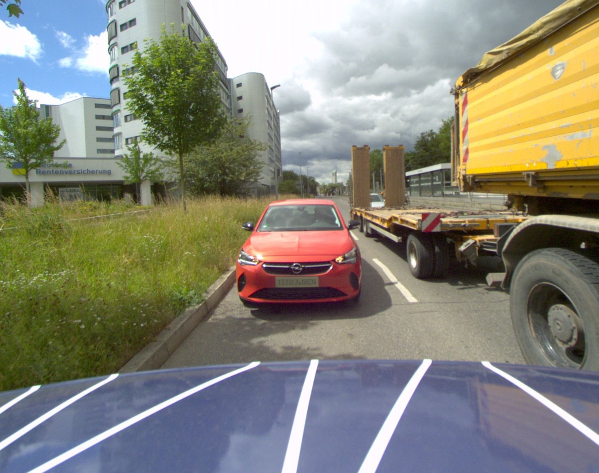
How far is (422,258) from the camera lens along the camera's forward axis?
531 cm

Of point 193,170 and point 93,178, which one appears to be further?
point 93,178

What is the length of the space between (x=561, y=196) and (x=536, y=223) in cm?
67

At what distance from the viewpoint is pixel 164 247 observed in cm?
691

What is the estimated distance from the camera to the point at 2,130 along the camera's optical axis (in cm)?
1540

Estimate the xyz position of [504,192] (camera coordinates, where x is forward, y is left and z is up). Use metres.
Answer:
(2.58, -1.66, 0.35)

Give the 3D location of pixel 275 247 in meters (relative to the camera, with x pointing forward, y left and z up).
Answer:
(4.77, 0.32, -0.14)

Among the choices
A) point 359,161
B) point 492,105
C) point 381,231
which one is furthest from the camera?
point 359,161

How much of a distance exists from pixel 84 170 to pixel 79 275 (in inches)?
1430

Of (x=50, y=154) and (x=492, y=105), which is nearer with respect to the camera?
(x=492, y=105)

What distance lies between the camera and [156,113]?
10.6 metres

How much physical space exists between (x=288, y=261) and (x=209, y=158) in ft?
53.3

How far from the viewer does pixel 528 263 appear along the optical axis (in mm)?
2762

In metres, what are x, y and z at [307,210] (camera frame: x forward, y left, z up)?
(5.89, -0.16, 0.47)

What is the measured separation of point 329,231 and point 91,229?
16.9 ft

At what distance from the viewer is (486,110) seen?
109 inches

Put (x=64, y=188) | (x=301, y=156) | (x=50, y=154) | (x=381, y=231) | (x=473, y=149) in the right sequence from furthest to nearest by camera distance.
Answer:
(x=301, y=156) → (x=64, y=188) → (x=50, y=154) → (x=381, y=231) → (x=473, y=149)

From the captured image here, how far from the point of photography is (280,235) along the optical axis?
6358 mm

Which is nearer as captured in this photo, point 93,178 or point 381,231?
point 381,231

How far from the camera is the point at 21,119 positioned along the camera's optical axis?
52.4ft

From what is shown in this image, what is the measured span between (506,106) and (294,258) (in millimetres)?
2829

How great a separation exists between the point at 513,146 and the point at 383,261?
5.59m

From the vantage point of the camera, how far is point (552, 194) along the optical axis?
2.17 meters
